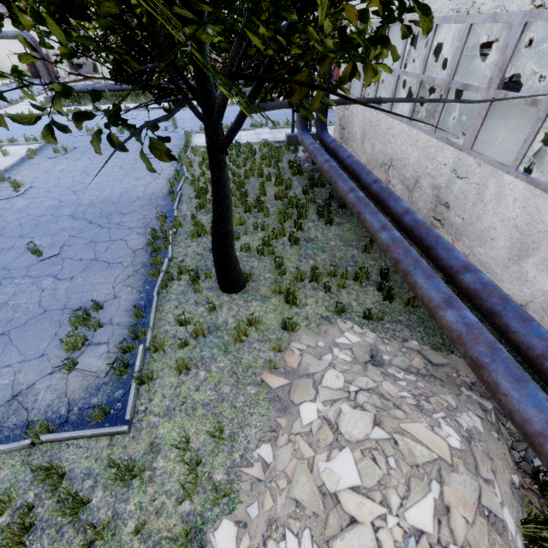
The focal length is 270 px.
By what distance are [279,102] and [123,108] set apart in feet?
91.0

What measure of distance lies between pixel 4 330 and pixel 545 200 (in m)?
11.5

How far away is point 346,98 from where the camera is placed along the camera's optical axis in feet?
7.33

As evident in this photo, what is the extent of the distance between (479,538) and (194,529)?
3465mm

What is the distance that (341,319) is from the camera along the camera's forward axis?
6.30m

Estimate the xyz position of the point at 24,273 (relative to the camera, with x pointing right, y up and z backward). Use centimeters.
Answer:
(-707, 1, -776)

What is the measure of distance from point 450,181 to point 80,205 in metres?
12.7

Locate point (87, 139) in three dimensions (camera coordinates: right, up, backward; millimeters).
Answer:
(-11948, 8652, -17578)

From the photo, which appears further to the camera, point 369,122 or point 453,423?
point 369,122

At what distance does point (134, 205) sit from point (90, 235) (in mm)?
2180

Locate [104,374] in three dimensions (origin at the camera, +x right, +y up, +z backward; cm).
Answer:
(-329, -195, -531)

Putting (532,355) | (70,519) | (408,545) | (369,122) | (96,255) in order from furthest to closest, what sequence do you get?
(369,122), (96,255), (532,355), (70,519), (408,545)

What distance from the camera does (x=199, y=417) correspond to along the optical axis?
4.78 metres

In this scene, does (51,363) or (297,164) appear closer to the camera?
(51,363)

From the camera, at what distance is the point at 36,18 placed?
8.75ft

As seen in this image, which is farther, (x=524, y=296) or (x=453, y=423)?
(x=524, y=296)

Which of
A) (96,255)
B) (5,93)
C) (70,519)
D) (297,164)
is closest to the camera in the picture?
(70,519)

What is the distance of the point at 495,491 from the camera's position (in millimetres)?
3477

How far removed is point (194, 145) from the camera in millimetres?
16250

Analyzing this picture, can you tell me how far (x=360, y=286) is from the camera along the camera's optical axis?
7.12 metres

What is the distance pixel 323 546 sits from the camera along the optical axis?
3.17 meters

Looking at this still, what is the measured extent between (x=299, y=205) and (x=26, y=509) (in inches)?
370

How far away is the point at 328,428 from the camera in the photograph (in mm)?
3998
